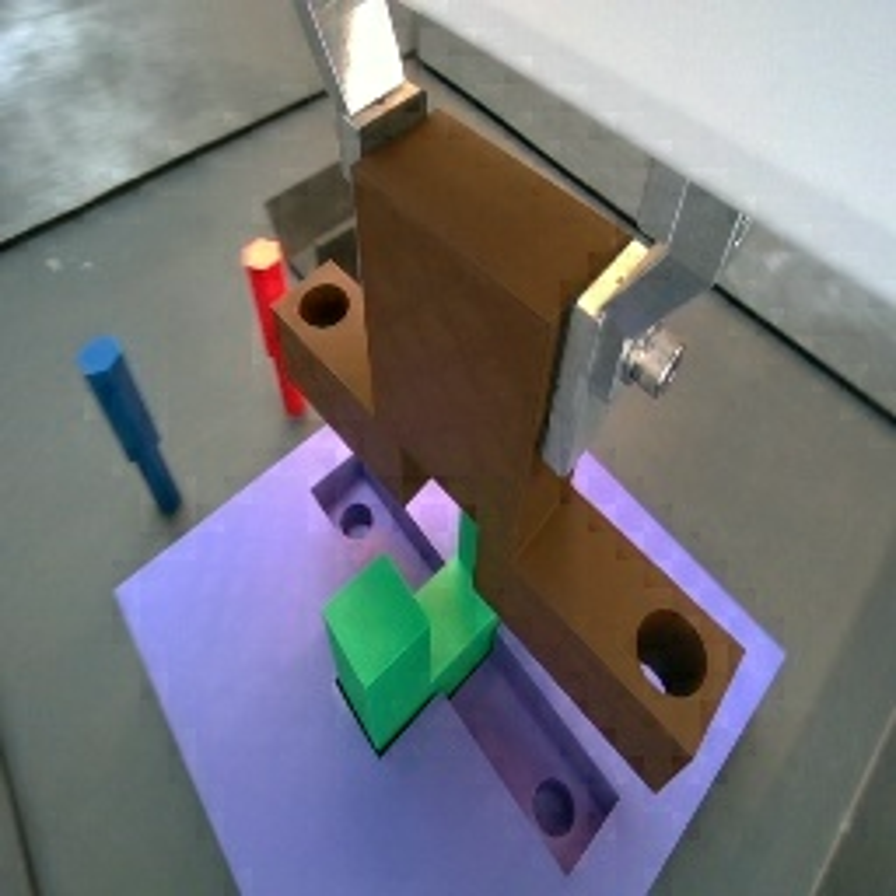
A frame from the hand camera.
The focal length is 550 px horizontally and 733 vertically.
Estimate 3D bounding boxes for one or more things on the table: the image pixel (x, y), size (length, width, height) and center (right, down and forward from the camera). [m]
- blue peg: [103, 365], [0.020, 0.017, 0.100], [-0.177, -0.003, 0.311] m

